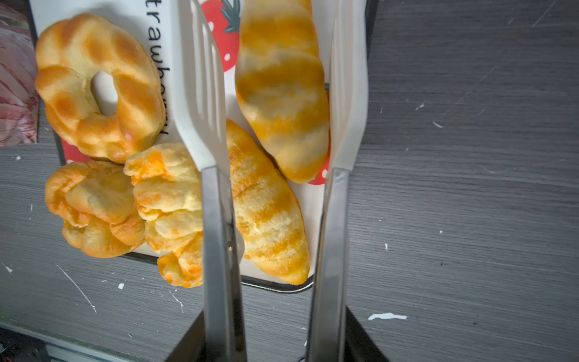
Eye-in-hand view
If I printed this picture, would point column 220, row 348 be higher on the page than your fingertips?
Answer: No.
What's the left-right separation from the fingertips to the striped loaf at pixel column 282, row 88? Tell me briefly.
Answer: 0.5 cm right, approximately.
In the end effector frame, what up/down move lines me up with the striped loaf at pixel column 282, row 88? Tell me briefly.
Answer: Target offset 8.0 cm up.
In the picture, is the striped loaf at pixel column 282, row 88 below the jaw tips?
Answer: No.
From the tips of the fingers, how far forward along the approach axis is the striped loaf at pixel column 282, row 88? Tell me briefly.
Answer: Around 7.0 cm to go.
